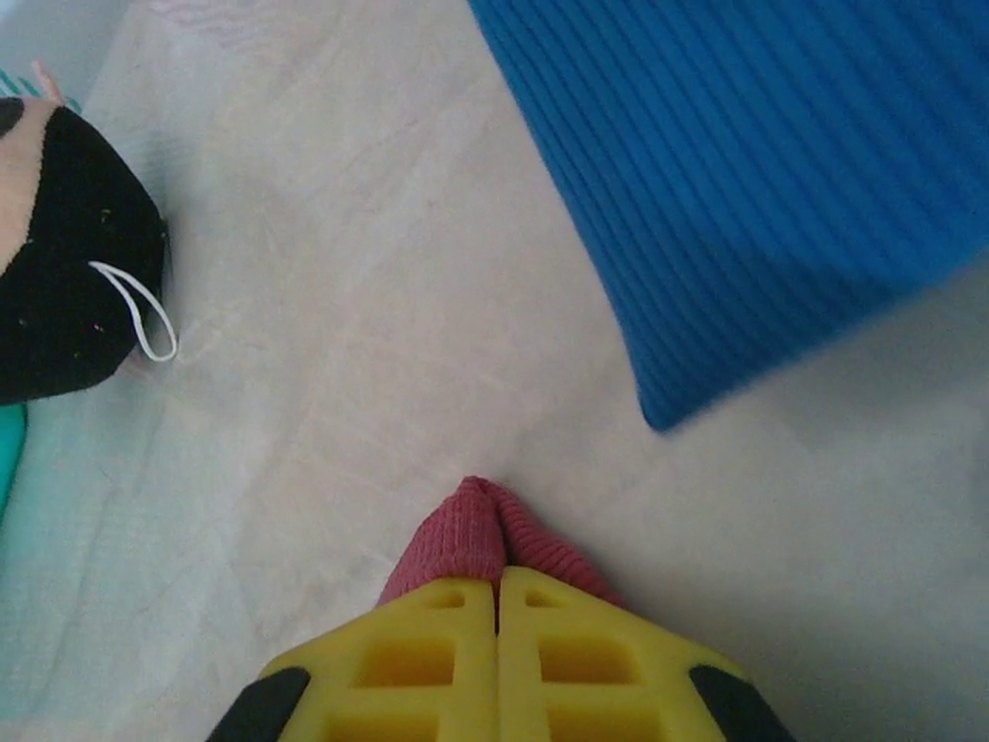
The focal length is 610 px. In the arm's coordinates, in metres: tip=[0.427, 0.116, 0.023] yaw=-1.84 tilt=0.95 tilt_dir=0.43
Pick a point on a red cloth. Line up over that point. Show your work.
Red cloth: at (482, 532)
Where the gripper would land: (542, 594)
Error right in the image ≈ 0.001 m
Error up in the image ≈ 0.011 m
Image right, in the arm's axes = (cos(yaw), sin(yaw)) = (cos(-1.84), sin(-1.84)) = (-0.266, -0.964)
Image up, in the arm's axes = (-sin(yaw), cos(yaw)) = (0.964, -0.266)
Move = error right × image right + error up × image up = 0.001 × (-0.266, -0.964) + 0.011 × (0.964, -0.266) = (0.010, -0.004) m
New position = tip + move = (0.427, 0.116) + (0.010, -0.004) = (0.437, 0.112) m
Distance to move = √(0.010² + (-0.004)²) = 0.011 m
Lined up already (within 0.02 m)? 0.011 < 0.02, so yes
